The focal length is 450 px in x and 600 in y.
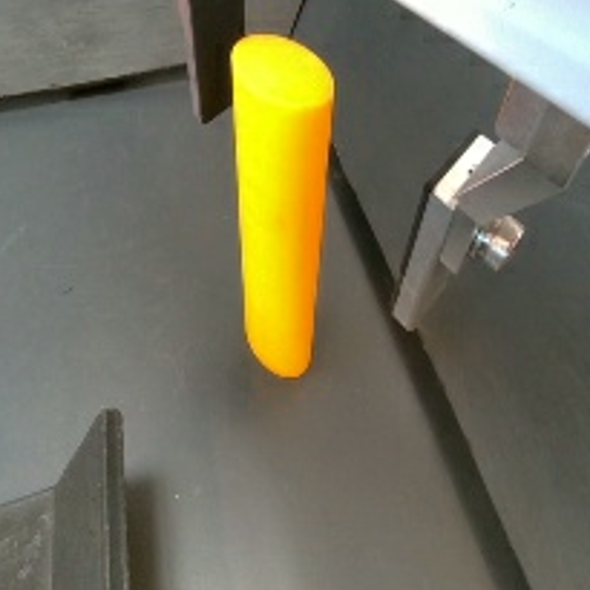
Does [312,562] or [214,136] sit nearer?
[312,562]

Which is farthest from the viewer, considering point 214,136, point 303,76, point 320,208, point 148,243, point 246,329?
point 214,136

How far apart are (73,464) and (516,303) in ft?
0.537

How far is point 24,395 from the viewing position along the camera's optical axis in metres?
0.184

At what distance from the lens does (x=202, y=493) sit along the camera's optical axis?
0.169 m

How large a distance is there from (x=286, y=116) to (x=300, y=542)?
4.36 inches

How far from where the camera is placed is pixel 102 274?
21.8 centimetres

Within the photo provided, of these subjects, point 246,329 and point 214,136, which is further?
point 214,136

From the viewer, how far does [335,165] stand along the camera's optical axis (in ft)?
0.872

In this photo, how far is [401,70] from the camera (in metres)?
0.234

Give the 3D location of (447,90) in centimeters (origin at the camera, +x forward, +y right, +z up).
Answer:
(21.2, 7.2, 7.2)

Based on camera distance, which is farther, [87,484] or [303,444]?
[303,444]

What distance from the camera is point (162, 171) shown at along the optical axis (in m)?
0.257

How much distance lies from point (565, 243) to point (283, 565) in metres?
0.131

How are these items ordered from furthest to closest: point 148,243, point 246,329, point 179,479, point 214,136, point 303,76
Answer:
point 214,136 > point 148,243 > point 246,329 > point 179,479 > point 303,76

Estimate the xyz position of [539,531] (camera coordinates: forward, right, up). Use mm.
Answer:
(150, 79, -57)

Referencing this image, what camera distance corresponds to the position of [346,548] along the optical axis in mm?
162

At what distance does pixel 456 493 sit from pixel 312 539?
0.185ft

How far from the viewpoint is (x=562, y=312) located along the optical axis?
15.9 cm

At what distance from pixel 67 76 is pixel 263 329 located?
8.10 inches

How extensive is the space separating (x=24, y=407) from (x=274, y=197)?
0.129 m

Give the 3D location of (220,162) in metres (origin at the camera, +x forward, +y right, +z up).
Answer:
(0.263, -0.044, 0.059)

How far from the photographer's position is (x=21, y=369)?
0.625 ft
